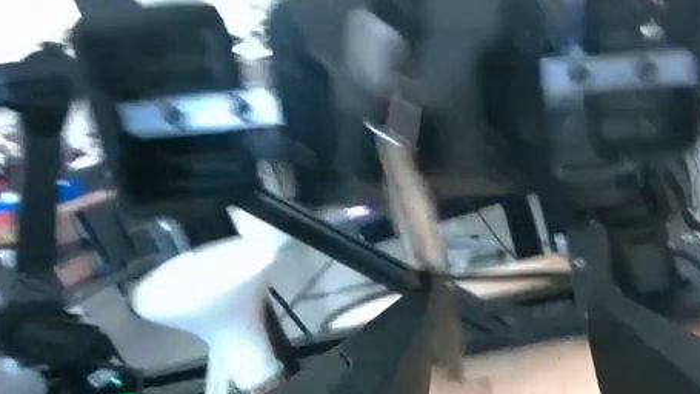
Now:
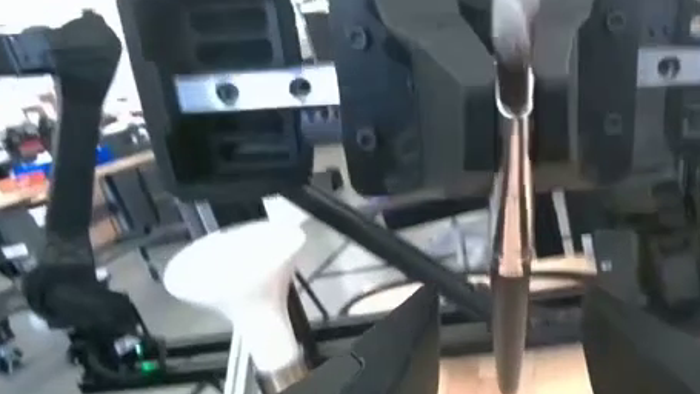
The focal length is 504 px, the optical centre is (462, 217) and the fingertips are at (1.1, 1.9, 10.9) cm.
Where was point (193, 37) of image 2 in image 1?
[139, 67]
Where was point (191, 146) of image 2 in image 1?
[143, 168]
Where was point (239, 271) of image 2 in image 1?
[209, 286]
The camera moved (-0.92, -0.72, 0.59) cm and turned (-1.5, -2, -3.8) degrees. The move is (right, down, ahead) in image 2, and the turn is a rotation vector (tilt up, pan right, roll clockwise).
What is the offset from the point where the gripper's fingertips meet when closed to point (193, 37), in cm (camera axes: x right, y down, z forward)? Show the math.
Match in image 1: (139, 67)
Lens distortion: small
Corrected for the turn = (139, 67) rotated by (1.5, 2, 3.8) degrees = (171, 36)
Shift in x = 171 - 193 = -22 px
Pixels from centre = 171 - 462 = -291 px
Depth = (focal length * move right - pixels from centre * move ahead) / shift = (504 * (-0.92) - (-291) * 0.59) / (-22) = (-463.68 - (-171.69)) / (-22) = -291.99 / (-22) = 13.3 cm
Right of the camera = (x - centre x) * depth / focal length = (193 - 462) * 13.3 / 504 = -7.1 cm
Down from the camera = (y - centre y) * depth / focal length = (37 - 217) * 13.3 / 504 = -4.8 cm
From the fingertips = (right, down, depth) - fingertips = (-7.1, -4.8, 13.3) - (1.1, 1.9, 10.9) = (-8.2, -6.7, 2.4) cm
If I closed now, would that point be between the fingertips? no
